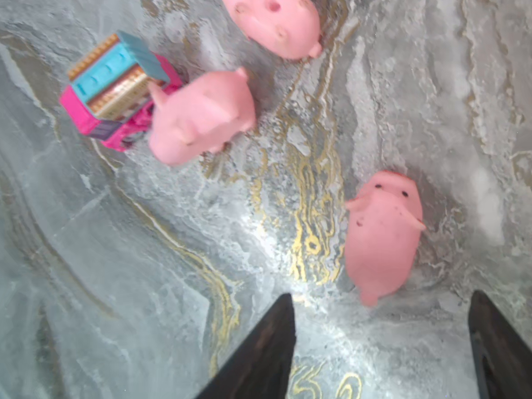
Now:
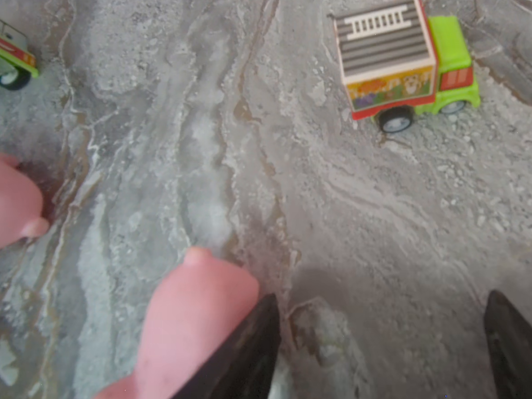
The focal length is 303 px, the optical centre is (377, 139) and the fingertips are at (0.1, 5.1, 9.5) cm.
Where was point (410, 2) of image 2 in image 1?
out of view
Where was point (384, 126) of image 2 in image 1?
out of view
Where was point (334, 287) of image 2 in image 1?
out of view
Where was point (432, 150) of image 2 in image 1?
out of view
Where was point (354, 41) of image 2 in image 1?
out of view
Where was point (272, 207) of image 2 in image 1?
[504, 79]
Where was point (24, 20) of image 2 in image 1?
out of view
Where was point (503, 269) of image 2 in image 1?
out of view
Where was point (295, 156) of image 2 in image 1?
[525, 43]
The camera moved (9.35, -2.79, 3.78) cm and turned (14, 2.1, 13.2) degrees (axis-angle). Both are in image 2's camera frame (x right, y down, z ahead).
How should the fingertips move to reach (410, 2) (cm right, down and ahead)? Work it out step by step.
Match in image 1: out of view, so can't triangulate
Depth by eye ≈ 9.7 cm
Right of the camera ≈ 1.0 cm
Down from the camera ≈ -4.1 cm
From the fingertips = (right, down, depth) − fingertips = (1.0, -4.1, 9.7) − (0.1, 5.1, 9.5) = (0.9, -9.2, 0.2) cm
If I closed now, would that point be between the fingertips? no
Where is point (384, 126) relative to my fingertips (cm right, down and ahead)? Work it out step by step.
Match in image 1: out of view, so can't triangulate
Depth by eye ≈ 11.6 cm
Right of the camera = (x − centre x) × depth / focal length = (384 − 377) × 11.6 / 303 = 0.3 cm
Down from the camera = (y − centre y) × depth / focal length = (126 − 139) × 11.6 / 303 = -0.5 cm
From the fingertips = (right, down, depth) − fingertips = (0.3, -0.5, 11.6) − (0.1, 5.1, 9.5) = (0.2, -5.6, 2.1) cm
If I closed now, would that point be between the fingertips? no
